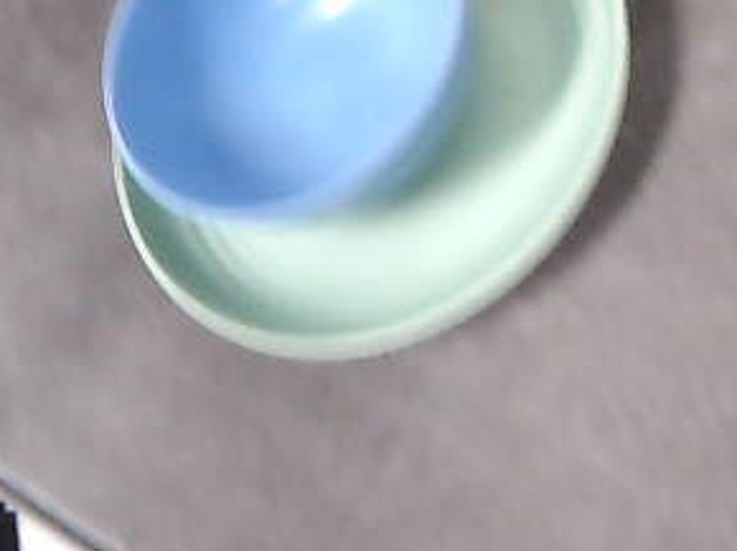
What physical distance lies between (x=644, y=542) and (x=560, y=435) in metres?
0.042

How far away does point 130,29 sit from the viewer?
0.413 m

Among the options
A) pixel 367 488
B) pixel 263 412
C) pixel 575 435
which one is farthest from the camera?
pixel 263 412

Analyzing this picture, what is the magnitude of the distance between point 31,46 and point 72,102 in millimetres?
39

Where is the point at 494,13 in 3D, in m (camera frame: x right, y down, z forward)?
(0.046, -0.096, 0.416)

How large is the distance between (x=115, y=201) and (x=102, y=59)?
0.067m

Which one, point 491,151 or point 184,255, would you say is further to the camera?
point 184,255

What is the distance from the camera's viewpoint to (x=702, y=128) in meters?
0.370

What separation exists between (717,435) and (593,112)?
11.4cm

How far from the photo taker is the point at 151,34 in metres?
0.417

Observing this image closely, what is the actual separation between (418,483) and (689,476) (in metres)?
0.090

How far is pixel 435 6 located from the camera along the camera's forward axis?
399mm

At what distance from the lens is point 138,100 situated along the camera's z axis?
410 millimetres

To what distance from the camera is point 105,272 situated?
463 millimetres

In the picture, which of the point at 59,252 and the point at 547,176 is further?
the point at 59,252

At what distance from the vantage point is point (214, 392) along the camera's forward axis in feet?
1.399

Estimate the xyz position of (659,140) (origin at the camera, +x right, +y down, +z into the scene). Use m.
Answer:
(0.097, -0.045, 0.376)

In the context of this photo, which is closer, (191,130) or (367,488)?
(367,488)

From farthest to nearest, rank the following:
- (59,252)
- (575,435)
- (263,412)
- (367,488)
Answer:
(59,252), (263,412), (367,488), (575,435)

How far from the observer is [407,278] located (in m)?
0.395

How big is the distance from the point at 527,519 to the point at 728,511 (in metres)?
0.063

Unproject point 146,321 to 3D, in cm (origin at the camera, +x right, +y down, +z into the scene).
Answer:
(-8.6, 1.8, 44.9)

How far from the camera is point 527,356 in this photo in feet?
1.235
